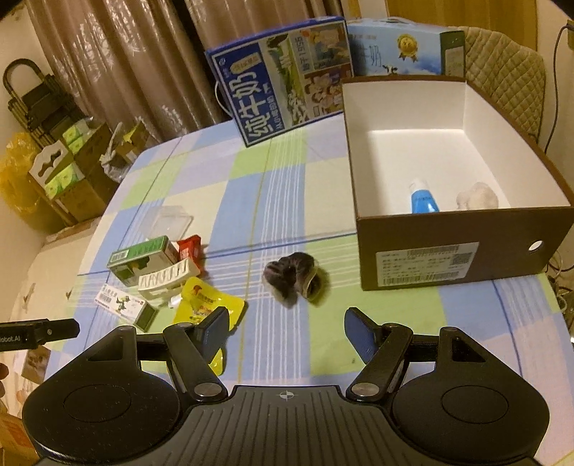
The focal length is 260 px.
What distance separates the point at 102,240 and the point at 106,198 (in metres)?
0.810

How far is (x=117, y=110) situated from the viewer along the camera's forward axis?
1373mm

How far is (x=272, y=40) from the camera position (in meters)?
0.386

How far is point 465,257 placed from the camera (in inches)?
8.59

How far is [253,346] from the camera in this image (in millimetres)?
282

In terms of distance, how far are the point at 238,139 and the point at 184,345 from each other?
0.584 metres

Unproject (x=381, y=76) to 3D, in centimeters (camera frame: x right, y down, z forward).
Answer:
(16.6, -29.9, 37.7)

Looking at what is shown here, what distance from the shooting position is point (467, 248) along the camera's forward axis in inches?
8.14

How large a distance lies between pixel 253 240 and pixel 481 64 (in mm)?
708

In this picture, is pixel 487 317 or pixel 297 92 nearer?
pixel 487 317

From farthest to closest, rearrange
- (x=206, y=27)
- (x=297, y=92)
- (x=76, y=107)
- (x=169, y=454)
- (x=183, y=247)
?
(x=76, y=107), (x=206, y=27), (x=297, y=92), (x=183, y=247), (x=169, y=454)

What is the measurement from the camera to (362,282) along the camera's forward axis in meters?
0.275

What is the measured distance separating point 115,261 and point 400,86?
1.831 feet

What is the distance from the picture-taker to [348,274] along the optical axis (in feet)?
1.015

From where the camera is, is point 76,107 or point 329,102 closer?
point 329,102

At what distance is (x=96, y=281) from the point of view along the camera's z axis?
420mm

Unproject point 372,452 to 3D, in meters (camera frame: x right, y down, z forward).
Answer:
(0.016, 0.038, 0.038)

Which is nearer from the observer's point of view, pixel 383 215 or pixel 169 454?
pixel 169 454

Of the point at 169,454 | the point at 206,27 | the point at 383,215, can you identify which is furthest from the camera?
the point at 206,27

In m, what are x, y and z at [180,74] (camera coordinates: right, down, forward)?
(-0.611, -1.004, 1.228)

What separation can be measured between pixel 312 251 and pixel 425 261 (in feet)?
0.489

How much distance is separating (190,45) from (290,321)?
1.548 meters

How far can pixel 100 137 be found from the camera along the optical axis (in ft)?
3.528
